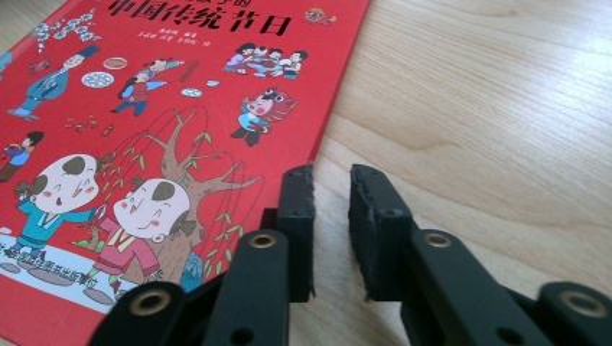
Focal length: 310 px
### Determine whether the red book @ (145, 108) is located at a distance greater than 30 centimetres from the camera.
no

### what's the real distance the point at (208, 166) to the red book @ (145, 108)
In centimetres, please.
4.5 centimetres

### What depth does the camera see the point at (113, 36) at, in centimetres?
16.4 centimetres

